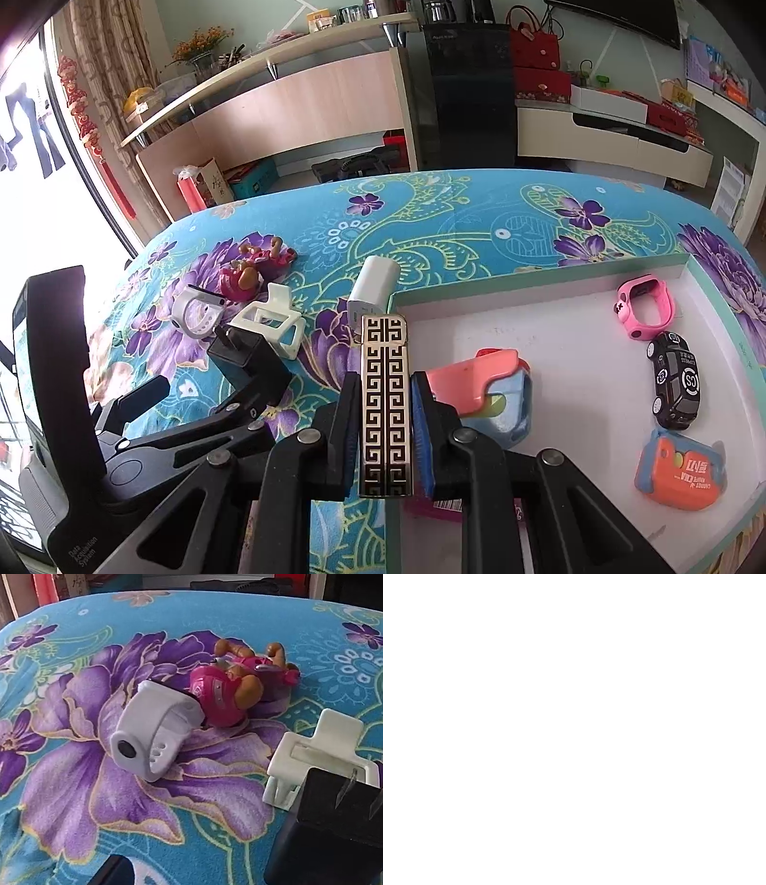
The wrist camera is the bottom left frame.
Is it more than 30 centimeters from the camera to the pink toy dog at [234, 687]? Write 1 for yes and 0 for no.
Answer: 0
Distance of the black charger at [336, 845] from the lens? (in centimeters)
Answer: About 8.7 centimeters
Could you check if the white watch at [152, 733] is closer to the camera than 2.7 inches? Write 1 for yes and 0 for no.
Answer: 0
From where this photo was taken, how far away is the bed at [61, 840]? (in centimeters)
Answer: About 14.9 centimeters
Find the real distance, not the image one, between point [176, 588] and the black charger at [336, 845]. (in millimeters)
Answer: About 1713 millimeters
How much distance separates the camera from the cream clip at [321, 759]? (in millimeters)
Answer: About 137 millimeters
